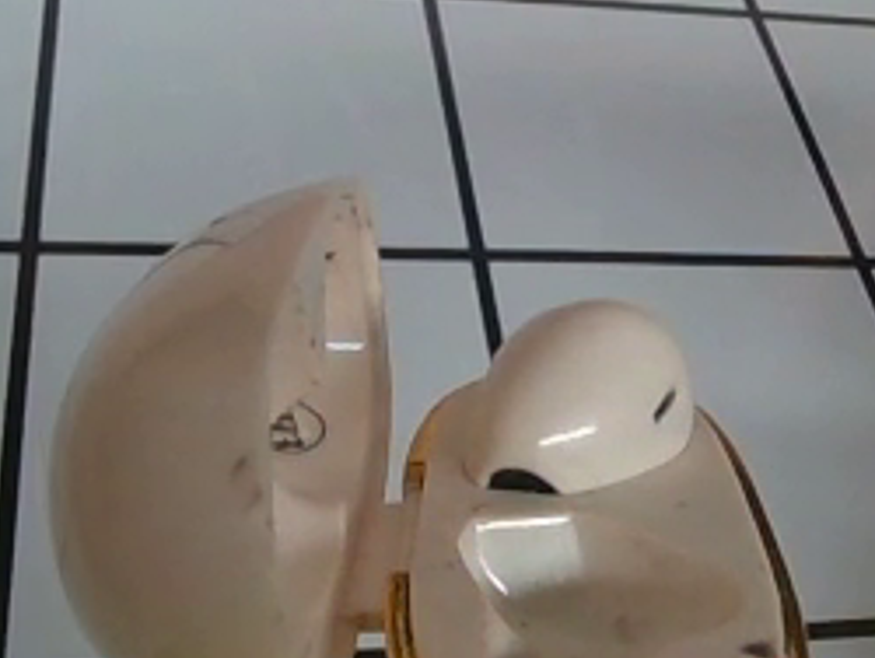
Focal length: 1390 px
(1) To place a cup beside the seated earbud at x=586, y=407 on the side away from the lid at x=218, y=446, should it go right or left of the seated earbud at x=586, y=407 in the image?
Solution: right
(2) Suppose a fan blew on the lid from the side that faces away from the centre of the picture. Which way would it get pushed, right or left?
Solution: right
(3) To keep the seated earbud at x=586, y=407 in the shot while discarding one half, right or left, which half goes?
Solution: left
